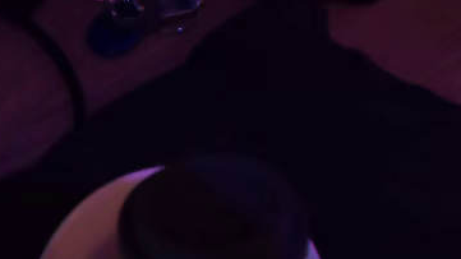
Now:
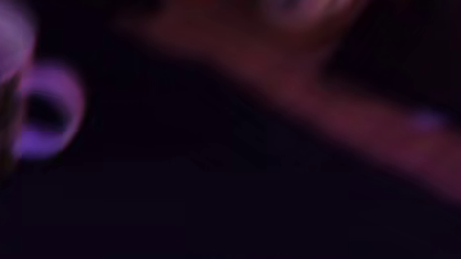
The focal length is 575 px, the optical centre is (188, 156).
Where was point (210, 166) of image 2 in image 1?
out of view
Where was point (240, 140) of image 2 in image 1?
out of view
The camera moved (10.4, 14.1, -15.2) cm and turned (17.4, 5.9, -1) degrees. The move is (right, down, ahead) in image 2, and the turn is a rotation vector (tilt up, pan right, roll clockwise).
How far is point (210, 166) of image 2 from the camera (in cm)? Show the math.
Match in image 1: out of view, so can't triangulate
Depth by eye ≈ 36.6 cm
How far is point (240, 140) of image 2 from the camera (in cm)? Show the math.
Match in image 1: out of view, so can't triangulate
Depth by eye ≈ 39.0 cm
